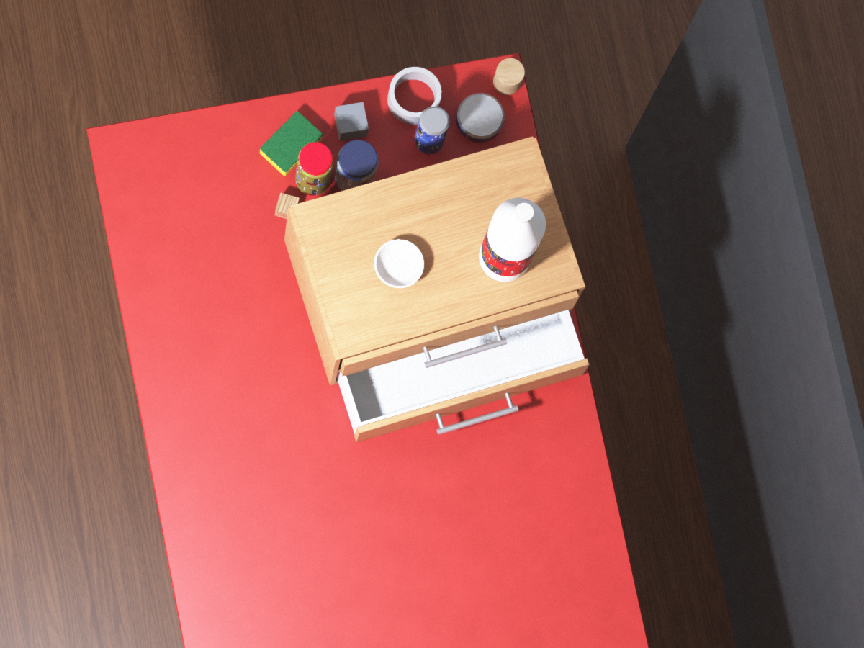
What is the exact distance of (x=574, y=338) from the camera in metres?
5.178

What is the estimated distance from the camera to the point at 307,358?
205.72 inches

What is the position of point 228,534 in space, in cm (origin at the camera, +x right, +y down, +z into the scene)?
(-35.3, 36.5, 515.0)

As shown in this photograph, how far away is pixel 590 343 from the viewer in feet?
20.329

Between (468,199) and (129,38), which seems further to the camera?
(129,38)

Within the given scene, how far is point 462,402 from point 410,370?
0.470ft

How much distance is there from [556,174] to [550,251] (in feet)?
3.999

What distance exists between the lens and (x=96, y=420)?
6083 mm

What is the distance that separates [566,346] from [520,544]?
0.361 metres

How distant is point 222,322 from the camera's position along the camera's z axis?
5227 millimetres

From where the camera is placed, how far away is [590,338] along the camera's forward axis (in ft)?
20.338

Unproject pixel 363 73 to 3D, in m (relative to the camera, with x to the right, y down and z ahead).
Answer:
(-0.144, -0.531, 6.281)

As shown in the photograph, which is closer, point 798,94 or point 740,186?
point 740,186

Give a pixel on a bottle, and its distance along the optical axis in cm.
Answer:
[512,239], 480.4 cm

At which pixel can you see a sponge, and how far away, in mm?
(289, 142), 5271 mm

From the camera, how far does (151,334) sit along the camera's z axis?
5213mm

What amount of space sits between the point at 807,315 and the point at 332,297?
2.624ft

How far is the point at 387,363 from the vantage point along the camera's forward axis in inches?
201.17
